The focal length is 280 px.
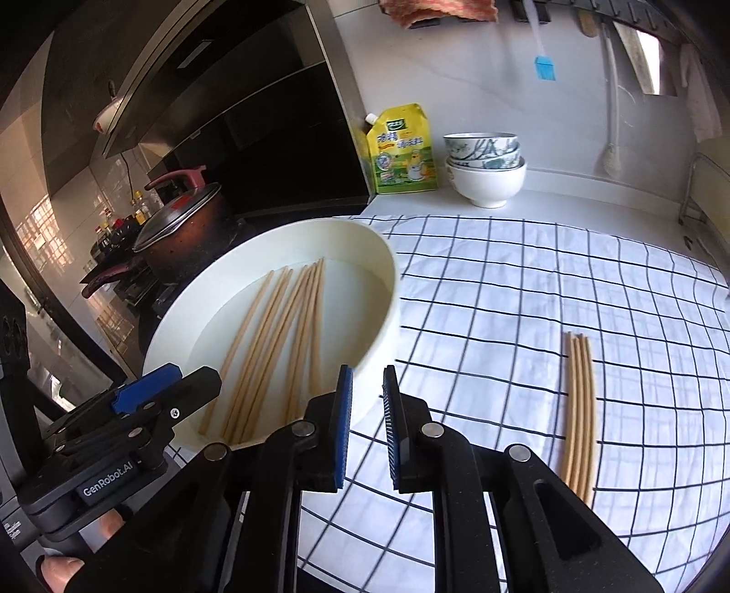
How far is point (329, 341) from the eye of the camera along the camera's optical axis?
263 mm

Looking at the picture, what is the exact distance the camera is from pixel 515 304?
0.863 ft

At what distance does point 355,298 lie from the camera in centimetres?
29.5

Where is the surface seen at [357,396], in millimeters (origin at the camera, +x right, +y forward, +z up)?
(-6, 180, -57)

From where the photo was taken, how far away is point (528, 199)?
1.326 feet

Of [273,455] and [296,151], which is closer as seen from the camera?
[273,455]

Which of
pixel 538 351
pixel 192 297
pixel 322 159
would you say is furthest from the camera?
pixel 322 159

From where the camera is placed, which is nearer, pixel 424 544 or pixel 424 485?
pixel 424 485

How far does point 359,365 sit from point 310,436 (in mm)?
94

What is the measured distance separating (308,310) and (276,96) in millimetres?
445

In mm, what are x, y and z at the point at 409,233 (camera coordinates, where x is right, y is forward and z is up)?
(61, 390, 112)

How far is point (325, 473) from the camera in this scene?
6.5 centimetres

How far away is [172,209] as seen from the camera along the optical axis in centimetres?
34.0

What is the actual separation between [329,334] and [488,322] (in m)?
0.156

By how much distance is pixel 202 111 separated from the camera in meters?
0.476

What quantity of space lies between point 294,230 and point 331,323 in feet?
0.479

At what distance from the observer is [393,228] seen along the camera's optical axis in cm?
40.6

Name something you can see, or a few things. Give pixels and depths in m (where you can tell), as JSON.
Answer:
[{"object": "checked cloth", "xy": [547, 296], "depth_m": 0.257}, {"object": "basin", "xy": [388, 278]}]
